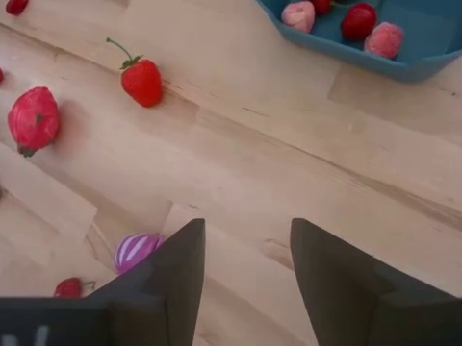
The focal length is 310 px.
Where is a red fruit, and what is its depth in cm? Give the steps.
Location: (34, 120)
Edge pixels: (24, 94), (44, 146)
Size in pixels = sqrt((44 - 24)**2 + (146 - 94)**2) = 56 px
Actual size ~ 5.9 cm
Depth = focal length * actual size / size in pixels = 310 * 5.9 / 56 = 32.7 cm
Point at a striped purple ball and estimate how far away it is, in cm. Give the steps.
Location: (139, 245)
Edge pixels: (115, 263), (155, 233)
Size in pixels = sqrt((155 - 115)**2 + (263 - 233)**2) = 50 px
Actual size ~ 4.0 cm
Depth = focal length * actual size / size in pixels = 310 * 4.0 / 50 = 24.8 cm
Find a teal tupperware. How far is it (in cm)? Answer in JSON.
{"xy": [447, 25], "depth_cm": 22.9}
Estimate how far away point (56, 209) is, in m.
0.35
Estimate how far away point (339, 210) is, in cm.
24.3
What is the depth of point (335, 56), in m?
0.25
